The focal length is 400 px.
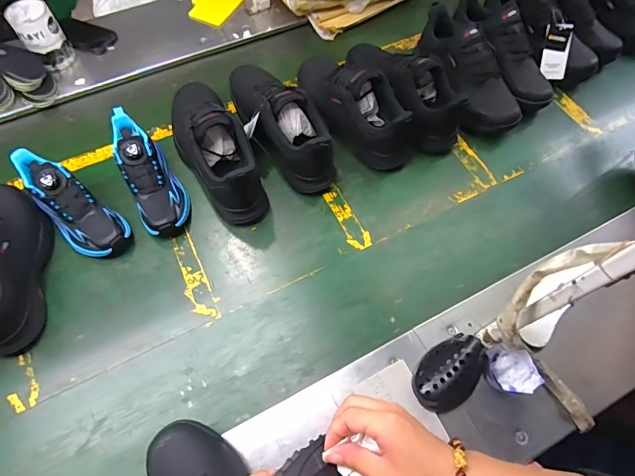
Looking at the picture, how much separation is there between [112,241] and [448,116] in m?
0.673

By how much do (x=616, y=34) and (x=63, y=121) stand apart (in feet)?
4.392

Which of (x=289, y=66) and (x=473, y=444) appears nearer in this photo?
(x=473, y=444)

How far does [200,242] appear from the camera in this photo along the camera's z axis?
2.436 feet

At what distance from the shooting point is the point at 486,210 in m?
0.812

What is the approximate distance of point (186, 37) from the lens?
99.1cm

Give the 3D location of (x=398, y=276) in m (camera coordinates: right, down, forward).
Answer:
(0.144, 0.070, 0.706)

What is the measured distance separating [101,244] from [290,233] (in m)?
0.335

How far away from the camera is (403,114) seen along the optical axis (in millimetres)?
738

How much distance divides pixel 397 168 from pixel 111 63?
28.38 inches

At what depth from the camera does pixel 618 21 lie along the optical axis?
994 mm

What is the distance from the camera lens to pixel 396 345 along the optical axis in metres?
0.640

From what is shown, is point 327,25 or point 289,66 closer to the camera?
point 327,25

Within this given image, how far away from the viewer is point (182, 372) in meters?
0.640

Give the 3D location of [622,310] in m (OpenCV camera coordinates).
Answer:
(0.614, 0.146, 0.802)

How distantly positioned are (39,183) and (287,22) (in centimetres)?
72.2

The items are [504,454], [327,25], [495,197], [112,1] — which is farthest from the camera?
[112,1]

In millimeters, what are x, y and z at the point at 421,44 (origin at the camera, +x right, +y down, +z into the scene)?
(243, -452, 928)

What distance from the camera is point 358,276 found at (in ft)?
2.364

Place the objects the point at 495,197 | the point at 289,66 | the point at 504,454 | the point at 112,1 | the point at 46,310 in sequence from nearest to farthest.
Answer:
1. the point at 504,454
2. the point at 46,310
3. the point at 495,197
4. the point at 289,66
5. the point at 112,1

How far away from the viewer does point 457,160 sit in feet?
2.781

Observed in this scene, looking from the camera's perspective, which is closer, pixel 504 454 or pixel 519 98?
pixel 504 454

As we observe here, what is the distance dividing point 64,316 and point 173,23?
756 millimetres
